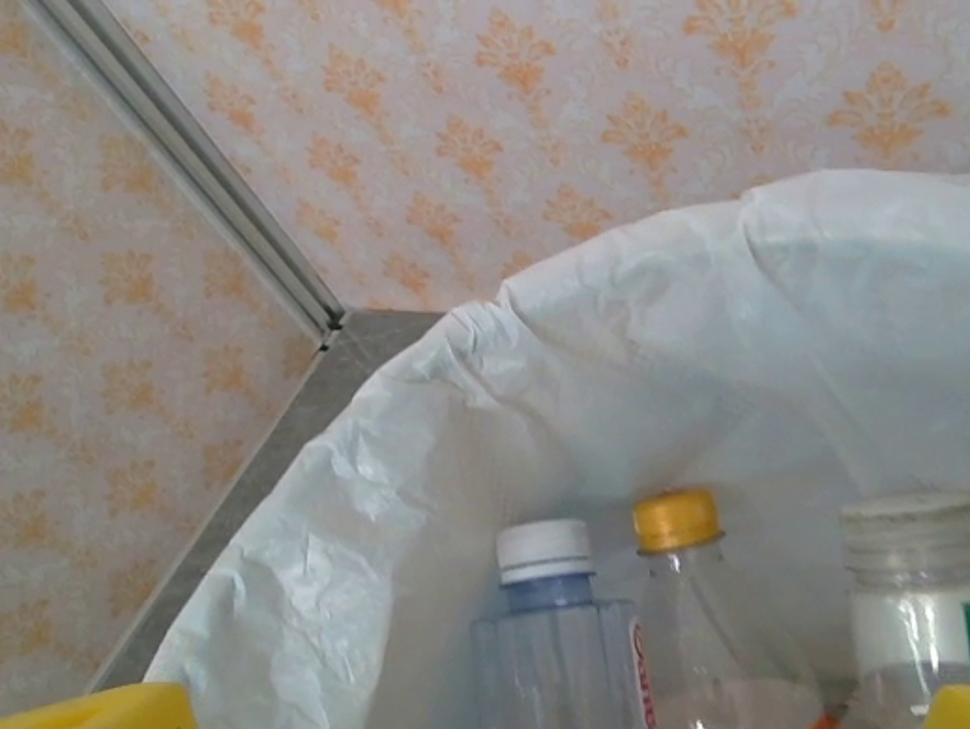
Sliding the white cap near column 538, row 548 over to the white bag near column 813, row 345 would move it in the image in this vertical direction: up.
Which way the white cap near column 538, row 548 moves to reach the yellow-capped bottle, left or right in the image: right.
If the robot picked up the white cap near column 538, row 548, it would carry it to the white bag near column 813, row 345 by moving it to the right in the frame.
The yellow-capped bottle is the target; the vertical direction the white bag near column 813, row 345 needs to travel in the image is down.
